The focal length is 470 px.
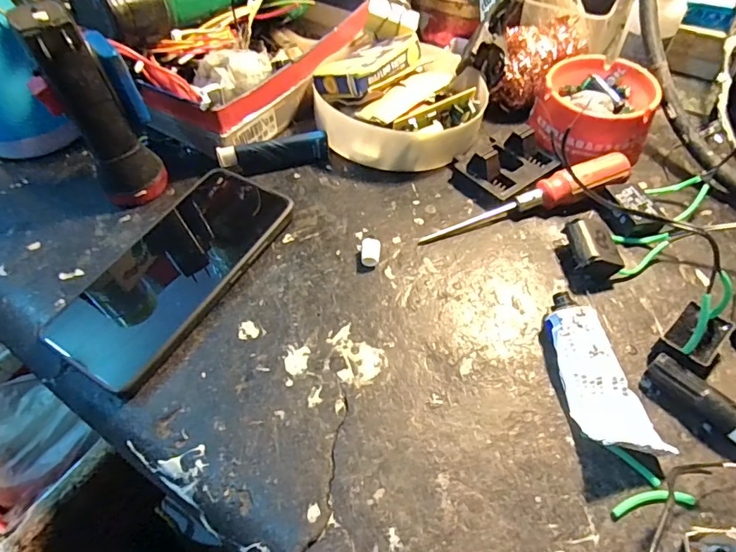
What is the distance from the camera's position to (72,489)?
12.02 inches

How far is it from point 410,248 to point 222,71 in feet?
0.600

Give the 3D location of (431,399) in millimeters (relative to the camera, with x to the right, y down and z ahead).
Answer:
(34, 66, 255)

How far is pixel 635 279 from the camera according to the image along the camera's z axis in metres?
0.297

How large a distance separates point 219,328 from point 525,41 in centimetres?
31.2

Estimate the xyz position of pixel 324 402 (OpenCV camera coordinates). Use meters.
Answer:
(-0.023, 0.068, 0.255)

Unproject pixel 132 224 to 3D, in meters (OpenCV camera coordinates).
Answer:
(-0.169, -0.037, 0.341)

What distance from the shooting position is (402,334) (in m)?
0.277

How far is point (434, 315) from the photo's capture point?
0.932 ft

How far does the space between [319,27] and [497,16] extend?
0.180 meters

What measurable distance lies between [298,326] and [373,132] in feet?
0.489

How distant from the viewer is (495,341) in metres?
0.273

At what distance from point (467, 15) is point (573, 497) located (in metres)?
0.398

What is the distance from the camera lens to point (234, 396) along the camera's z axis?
26.0cm

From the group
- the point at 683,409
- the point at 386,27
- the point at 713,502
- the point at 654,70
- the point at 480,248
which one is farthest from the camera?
the point at 386,27

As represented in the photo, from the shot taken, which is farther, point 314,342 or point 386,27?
point 386,27

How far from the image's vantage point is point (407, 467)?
23.5 cm

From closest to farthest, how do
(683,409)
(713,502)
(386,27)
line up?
1. (713,502)
2. (683,409)
3. (386,27)

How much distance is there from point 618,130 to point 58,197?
0.415 metres

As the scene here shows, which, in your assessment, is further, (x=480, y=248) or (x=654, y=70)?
(x=654, y=70)

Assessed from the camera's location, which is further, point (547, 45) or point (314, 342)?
point (547, 45)

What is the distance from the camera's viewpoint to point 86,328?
294 millimetres

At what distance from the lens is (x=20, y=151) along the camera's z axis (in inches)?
14.80
